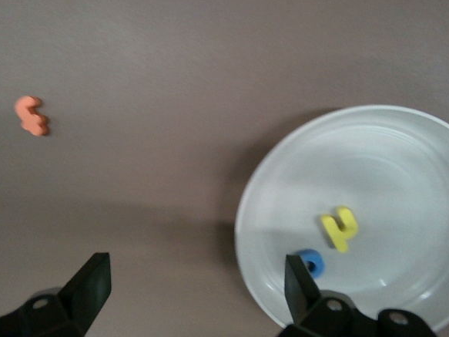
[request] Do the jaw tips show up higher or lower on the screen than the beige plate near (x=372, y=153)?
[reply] Lower
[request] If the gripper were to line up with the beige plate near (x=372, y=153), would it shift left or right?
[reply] Right
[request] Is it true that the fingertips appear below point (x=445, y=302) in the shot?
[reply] No
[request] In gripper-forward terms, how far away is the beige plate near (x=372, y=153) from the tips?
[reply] 2.9 inches
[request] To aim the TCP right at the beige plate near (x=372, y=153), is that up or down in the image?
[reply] Up
